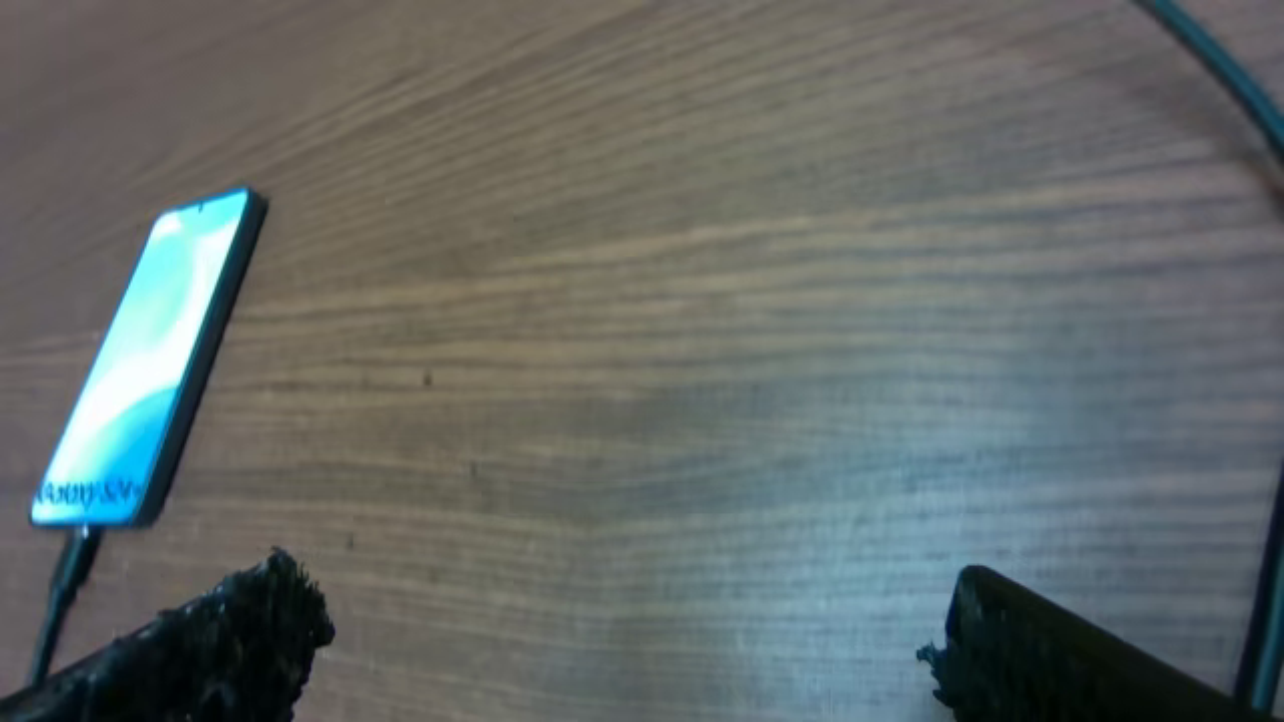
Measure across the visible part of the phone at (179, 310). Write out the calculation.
True span ≈ 15.6 cm
Edge pixels: (88, 525), (231, 191)
Span in pixels = √((231 − 88)² + (525 − 191)²) = 363 px
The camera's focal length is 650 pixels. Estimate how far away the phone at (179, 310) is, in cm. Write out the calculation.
Distance from the camera = focal length × true span / span in pixels = 650 × 15.6 / 363 = 27.9 cm
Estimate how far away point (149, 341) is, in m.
0.287
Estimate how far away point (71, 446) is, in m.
0.279
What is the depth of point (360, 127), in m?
0.305
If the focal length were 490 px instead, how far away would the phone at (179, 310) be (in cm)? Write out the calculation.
Distance from the camera = focal length × true span / span in pixels = 490 × 15.6 / 363 = 21.1 cm
